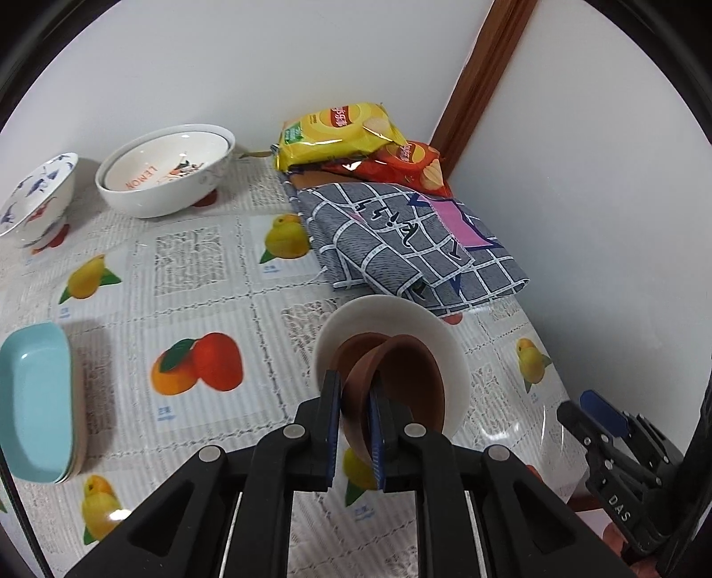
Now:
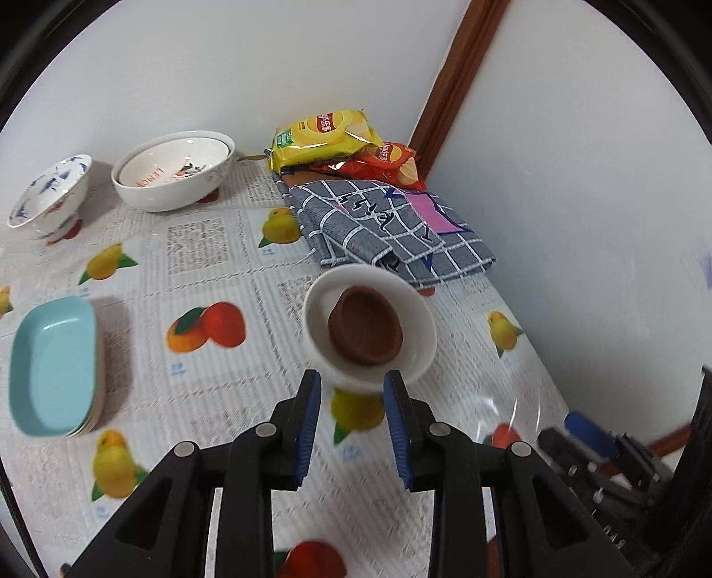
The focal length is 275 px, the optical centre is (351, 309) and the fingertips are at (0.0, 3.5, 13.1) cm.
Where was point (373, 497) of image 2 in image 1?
[386, 555]
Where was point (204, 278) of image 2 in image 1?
[195, 301]
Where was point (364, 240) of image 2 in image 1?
[388, 263]
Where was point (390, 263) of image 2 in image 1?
[415, 287]
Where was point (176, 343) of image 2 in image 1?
[162, 382]
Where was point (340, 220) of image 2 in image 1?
[358, 235]
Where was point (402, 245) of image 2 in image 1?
[428, 263]
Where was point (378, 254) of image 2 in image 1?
[405, 283]
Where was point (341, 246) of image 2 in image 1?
[359, 267]
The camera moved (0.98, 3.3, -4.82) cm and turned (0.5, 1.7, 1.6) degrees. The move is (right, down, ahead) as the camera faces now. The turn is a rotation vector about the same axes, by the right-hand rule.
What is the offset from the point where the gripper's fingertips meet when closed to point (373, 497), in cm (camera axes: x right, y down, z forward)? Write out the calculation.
Same point in image 1: (386, 555)
Lens distortion: too large to triangulate
Depth by eye: about 19.7 cm
Right of the camera: about 1.8 cm
Down from the camera: about 16.3 cm
Offset = (right, down, depth) - fingertips = (1.8, 16.3, 19.7) - (0.0, 3.5, 13.1) = (1.8, 12.8, 6.6) cm
Between the fingers? no
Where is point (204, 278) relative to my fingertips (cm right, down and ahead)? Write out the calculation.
Same point in image 1: (195, 301)
Lens distortion: too large to triangulate
Depth by eye: about 27.0 cm
Right of the camera: about -16.2 cm
Down from the camera: about -3.4 cm
Offset = (right, down, depth) - fingertips = (-16.2, -3.4, 27.0) - (0.0, 3.5, 13.1) = (-16.2, -6.9, 13.9) cm
Between the fingers? no
